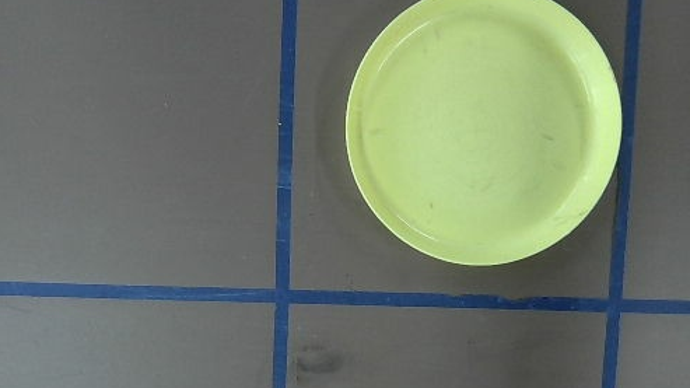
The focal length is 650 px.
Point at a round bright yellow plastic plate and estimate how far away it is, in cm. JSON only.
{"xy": [484, 108], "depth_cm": 44.2}
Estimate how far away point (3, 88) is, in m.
0.443
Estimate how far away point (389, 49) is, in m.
0.434
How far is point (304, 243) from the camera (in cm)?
45.4
